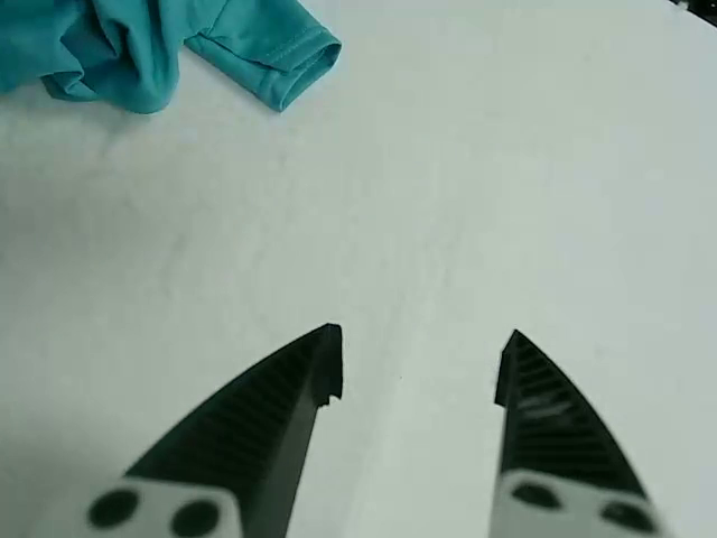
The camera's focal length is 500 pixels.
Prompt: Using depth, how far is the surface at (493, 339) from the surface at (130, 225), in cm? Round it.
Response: That's roughly 21 cm.

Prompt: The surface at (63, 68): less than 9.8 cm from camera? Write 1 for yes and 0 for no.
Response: 0

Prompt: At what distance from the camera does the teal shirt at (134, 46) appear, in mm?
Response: The depth is 234 mm.

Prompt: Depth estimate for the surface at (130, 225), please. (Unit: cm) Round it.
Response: I'd estimate 26 cm.

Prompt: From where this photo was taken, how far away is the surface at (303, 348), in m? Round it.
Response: Looks like 0.12 m.

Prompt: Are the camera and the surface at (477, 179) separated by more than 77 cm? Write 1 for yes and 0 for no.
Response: 0

